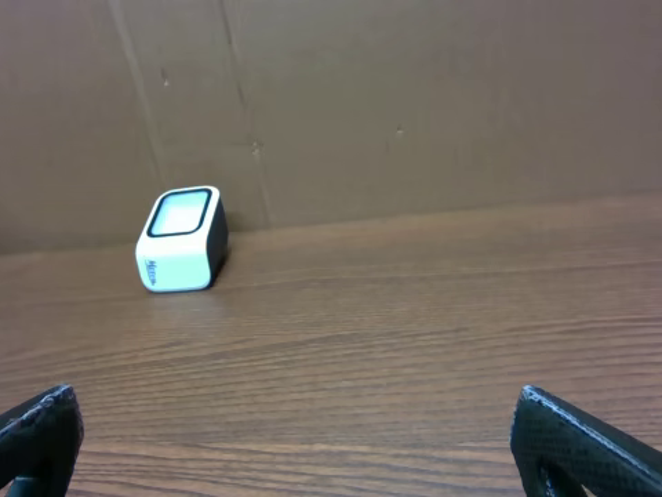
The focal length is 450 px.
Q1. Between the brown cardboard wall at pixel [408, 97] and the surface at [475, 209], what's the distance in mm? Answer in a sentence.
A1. Going straight from the brown cardboard wall at pixel [408, 97] to the surface at [475, 209] covers 176 mm.

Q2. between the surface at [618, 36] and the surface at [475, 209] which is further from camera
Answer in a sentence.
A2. Between the surface at [618, 36] and the surface at [475, 209], the more distant from the lens is the surface at [475, 209].

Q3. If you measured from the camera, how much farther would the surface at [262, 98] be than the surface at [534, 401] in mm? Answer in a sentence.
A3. Relative to the camera, the surface at [262, 98] is deeper than the surface at [534, 401] by 489 mm.

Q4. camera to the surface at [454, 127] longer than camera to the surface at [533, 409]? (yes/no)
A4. yes

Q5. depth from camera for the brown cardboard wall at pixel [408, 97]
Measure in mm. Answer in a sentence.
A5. The depth of the brown cardboard wall at pixel [408, 97] is 565 mm.

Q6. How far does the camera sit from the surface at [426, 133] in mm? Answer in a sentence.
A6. In camera coordinates, the surface at [426, 133] has a depth of 584 mm.

